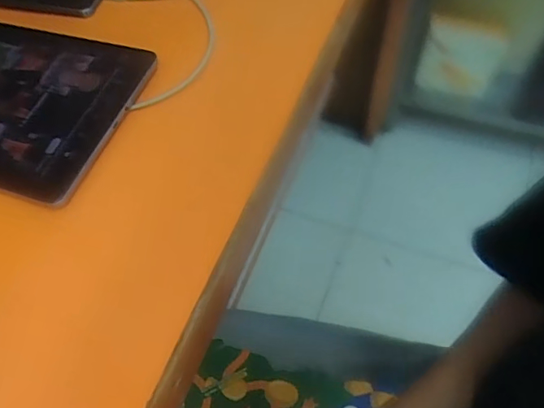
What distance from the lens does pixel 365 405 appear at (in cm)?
48.8

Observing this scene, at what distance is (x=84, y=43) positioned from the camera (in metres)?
0.422

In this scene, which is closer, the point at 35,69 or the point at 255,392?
the point at 35,69

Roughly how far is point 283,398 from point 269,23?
48.1 cm

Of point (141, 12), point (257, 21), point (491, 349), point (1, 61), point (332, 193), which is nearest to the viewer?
point (491, 349)

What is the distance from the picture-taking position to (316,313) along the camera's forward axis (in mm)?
1231

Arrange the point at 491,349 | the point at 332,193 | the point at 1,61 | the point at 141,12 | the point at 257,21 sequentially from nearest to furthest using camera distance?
1. the point at 491,349
2. the point at 1,61
3. the point at 141,12
4. the point at 257,21
5. the point at 332,193

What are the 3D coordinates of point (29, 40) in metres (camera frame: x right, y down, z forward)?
(-0.222, -0.150, 0.425)

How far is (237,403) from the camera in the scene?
0.501 m

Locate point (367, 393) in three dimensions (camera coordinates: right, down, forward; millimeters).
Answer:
(90, 184, 494)

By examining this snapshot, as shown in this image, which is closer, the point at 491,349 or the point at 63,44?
the point at 491,349

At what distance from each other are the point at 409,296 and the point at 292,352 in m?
0.799

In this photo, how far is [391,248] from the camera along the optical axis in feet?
4.119

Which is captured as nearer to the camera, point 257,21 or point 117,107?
point 117,107

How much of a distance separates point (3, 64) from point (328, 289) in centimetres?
96.9

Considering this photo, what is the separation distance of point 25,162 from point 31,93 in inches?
2.96

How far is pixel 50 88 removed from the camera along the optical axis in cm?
38.8

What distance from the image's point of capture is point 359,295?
1.250 metres

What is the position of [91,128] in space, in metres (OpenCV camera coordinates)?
(-0.141, -0.059, 0.368)

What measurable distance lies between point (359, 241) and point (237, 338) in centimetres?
74.7

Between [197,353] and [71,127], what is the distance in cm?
19.6

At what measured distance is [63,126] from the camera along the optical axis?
36.7 centimetres

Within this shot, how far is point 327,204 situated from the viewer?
1.225m
